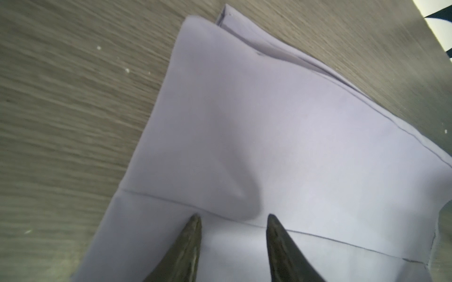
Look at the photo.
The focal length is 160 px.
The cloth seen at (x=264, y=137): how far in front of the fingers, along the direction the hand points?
37 mm along the approach axis.
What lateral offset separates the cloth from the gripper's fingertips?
Probably 24 mm to the right.
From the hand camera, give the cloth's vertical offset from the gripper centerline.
About 36 mm up.
